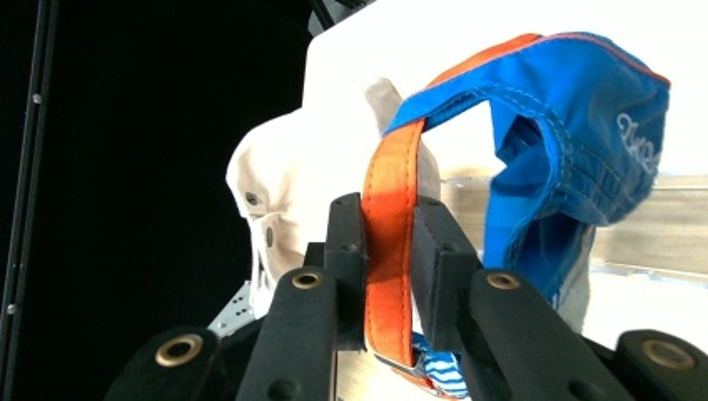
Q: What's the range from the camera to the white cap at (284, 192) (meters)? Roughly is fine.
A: 0.24
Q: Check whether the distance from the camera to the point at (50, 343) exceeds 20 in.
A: Yes.
